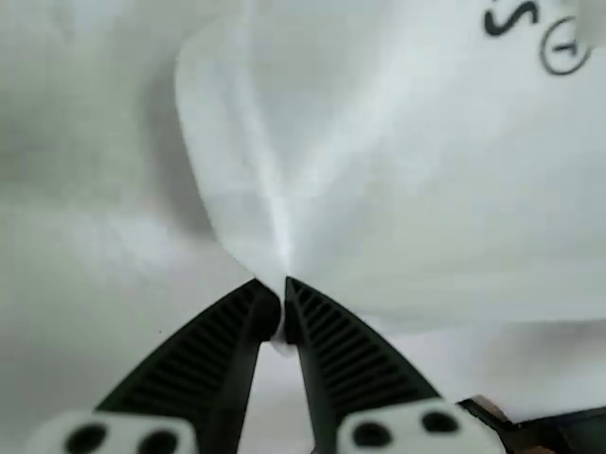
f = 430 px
**Question:** Estimate the distance between the camera and the spot at pixel (126, 209).
(a) 5 inches
(b) 3 inches
(c) 4 inches
**Answer:** (a)

**Question:** which one is more distant the spot at pixel (1, 354) or the spot at pixel (64, 213)
(a) the spot at pixel (1, 354)
(b) the spot at pixel (64, 213)
**Answer:** (a)

**Question:** In three-dimensional space, how far apart are the spot at pixel (126, 209) and the spot at pixel (96, 136)? Roughly is fine.
**Answer:** 1 inch.

**Question:** What is the depth value of the spot at pixel (96, 136)?
(a) 14 inches
(b) 5 inches
(c) 3 inches
(d) 8 inches
**Answer:** (b)

**Question:** How far away from the viewer does the spot at pixel (74, 250) sit?
(a) 15 inches
(b) 9 inches
(c) 6 inches
**Answer:** (c)

